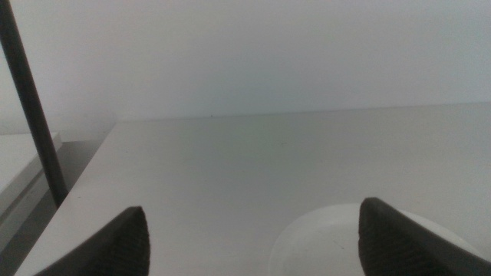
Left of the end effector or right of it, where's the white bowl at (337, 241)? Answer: Right
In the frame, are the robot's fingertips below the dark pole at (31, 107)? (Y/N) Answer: Y
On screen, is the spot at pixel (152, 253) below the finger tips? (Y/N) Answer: Y
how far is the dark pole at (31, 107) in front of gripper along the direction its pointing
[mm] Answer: About 281mm
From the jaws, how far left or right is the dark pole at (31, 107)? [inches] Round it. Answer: 10in to the left
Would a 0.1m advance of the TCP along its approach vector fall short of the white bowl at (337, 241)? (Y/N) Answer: Y
